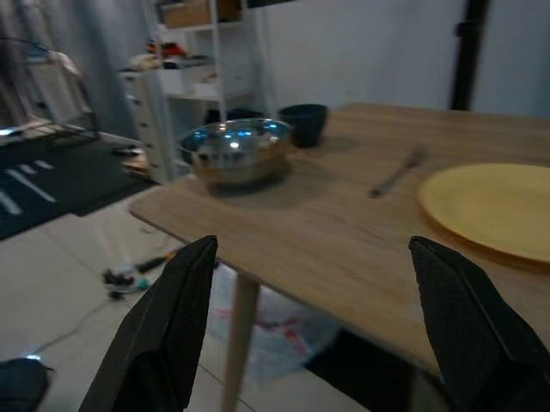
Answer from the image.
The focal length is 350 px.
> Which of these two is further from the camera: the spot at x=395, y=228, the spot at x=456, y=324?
the spot at x=395, y=228
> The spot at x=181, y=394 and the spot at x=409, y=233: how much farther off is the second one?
23.7 cm
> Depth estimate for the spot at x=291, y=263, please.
29.1 cm
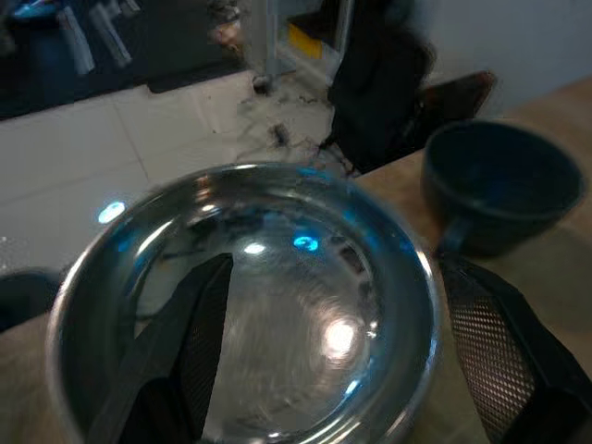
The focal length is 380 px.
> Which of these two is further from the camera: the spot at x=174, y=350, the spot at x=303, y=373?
the spot at x=303, y=373
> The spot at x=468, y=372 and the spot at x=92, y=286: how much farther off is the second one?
8.9 cm
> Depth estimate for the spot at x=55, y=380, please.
14.0 cm
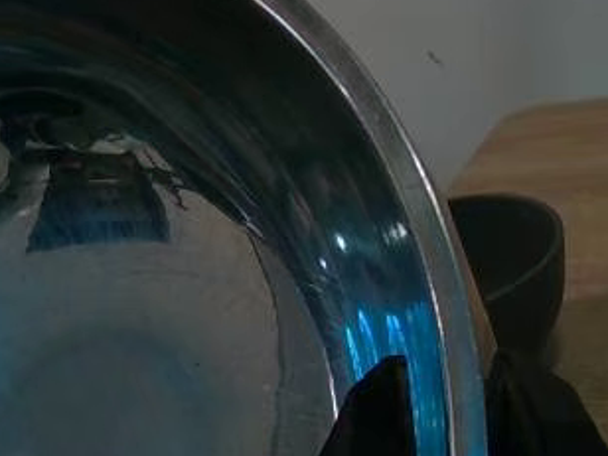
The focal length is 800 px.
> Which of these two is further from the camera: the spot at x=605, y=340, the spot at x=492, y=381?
the spot at x=605, y=340
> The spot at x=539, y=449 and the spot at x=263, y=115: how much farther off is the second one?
4.2 cm
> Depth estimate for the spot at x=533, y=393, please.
8.1 cm
